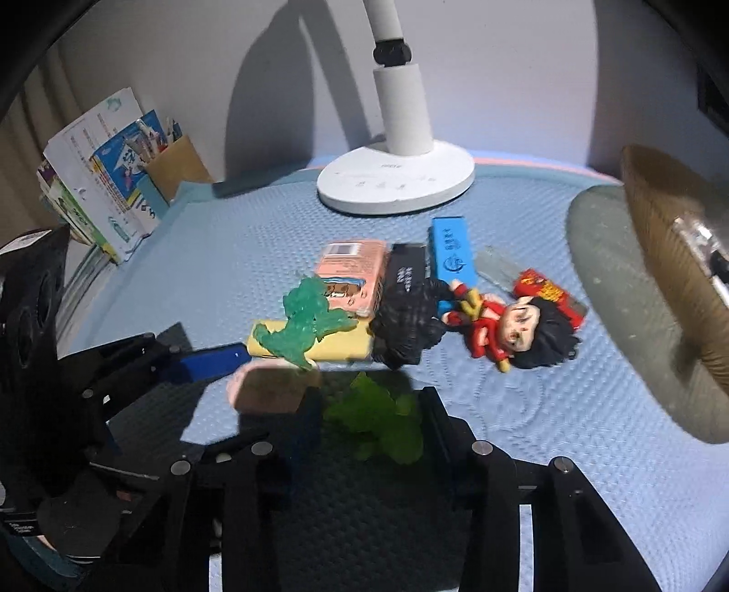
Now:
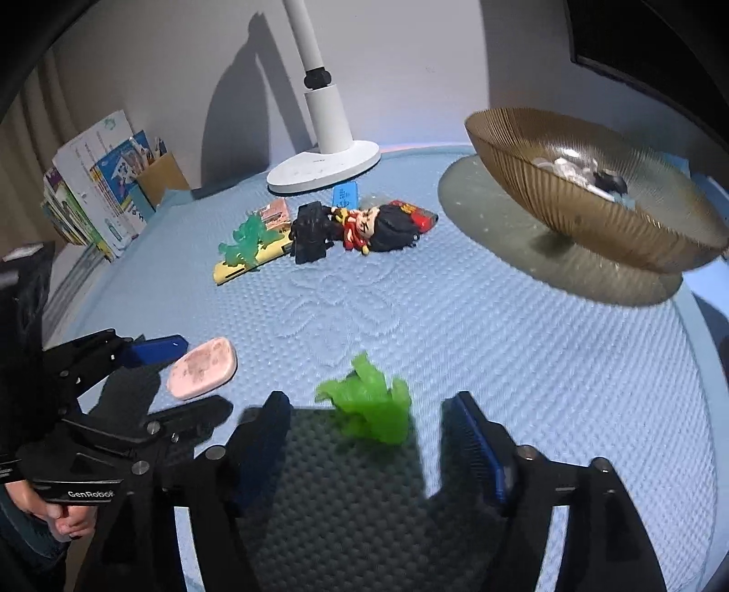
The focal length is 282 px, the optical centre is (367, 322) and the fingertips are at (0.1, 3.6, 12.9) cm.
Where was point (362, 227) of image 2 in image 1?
[513, 338]
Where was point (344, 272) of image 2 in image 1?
[475, 400]
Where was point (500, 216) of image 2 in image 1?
[641, 312]
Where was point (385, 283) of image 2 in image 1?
[534, 429]
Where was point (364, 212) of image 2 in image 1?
[517, 311]
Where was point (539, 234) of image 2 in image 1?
[675, 342]
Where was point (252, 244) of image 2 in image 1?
[305, 331]
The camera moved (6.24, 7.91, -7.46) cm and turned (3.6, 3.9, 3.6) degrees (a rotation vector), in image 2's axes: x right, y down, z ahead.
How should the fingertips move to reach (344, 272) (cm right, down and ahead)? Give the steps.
Match in image 1: (475, 400)
Lens distortion: small
Corrected for the turn = (475, 400) rotated by (-3.6, -3.9, -3.6) degrees = (460, 411)
Parallax in y = 411 - 272 = 139 px
Pixels from centre = 411 - 322 = 89 px
Depth = (focal length * move down - pixels from centre * move ahead) / parallax = (282 * 7.91 - 89 * (-7.46)) / 139 = (2230.62 - (-663.94)) / 139 = 2894.56 / 139 = 20.8 cm
Right of the camera = (x - centre x) * depth / focal length = (344 - 367) * 20.8 / 282 = -1.7 cm
Down from the camera = (y - centre y) * depth / focal length = (272 - 322) * 20.8 / 282 = -3.7 cm
From the fingertips = (right, down, depth) - fingertips = (-1.7, -3.7, 20.8) - (0.1, 3.6, 12.9) = (-1.8, -7.3, 7.9) cm
Is that point where the fingertips would close? no
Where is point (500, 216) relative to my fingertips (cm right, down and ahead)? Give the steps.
Match in image 1: (641, 312)
Lens distortion: too large to triangulate
Depth ≈ 20.7 cm
Right of the camera ≈ 11.2 cm
Down from the camera ≈ -8.9 cm
From the fingertips = (right, down, depth) - fingertips = (11.2, -8.9, 20.7) - (0.1, 3.6, 12.9) = (11.1, -12.5, 7.8) cm
Is that point where the fingertips would close? no
